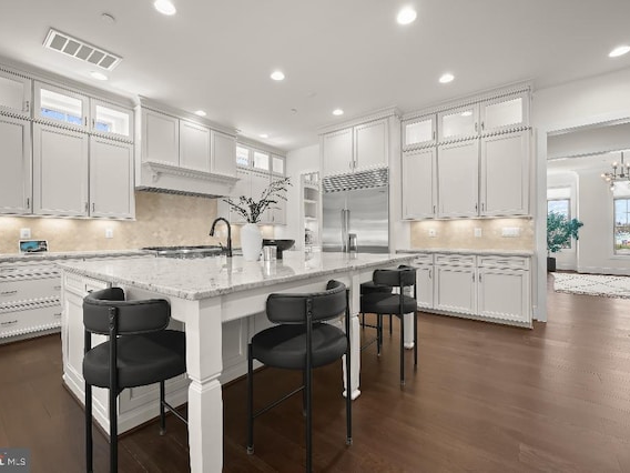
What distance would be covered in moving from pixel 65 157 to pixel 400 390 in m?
4.57

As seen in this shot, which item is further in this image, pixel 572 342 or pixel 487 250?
pixel 487 250

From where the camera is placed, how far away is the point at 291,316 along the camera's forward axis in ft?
4.78

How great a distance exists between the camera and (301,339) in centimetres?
171

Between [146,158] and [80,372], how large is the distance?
325 centimetres

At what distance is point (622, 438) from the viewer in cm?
179

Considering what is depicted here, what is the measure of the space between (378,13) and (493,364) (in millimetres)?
3251

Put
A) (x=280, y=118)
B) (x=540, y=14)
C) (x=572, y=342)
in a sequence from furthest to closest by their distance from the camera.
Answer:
(x=280, y=118) > (x=572, y=342) > (x=540, y=14)

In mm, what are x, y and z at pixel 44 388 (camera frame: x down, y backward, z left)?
(1148, -2337, 2049)

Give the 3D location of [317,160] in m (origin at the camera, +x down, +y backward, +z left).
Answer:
(-1.64, -6.77, -0.06)

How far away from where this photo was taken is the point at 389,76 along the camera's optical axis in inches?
153

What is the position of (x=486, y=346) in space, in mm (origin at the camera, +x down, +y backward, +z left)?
(1139, -3277, -1765)

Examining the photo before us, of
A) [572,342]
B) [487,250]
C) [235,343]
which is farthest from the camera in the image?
[487,250]

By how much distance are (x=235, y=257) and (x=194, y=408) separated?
5.52 feet

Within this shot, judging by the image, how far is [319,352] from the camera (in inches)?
61.7

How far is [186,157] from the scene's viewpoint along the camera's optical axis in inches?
195

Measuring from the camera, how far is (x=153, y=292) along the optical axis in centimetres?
149

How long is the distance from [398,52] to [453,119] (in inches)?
72.0

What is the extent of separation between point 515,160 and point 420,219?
4.67ft

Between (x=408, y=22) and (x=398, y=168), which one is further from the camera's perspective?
(x=398, y=168)

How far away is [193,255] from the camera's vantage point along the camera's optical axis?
15.4 ft

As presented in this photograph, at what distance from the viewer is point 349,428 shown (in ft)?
5.64

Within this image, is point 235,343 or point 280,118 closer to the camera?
point 235,343
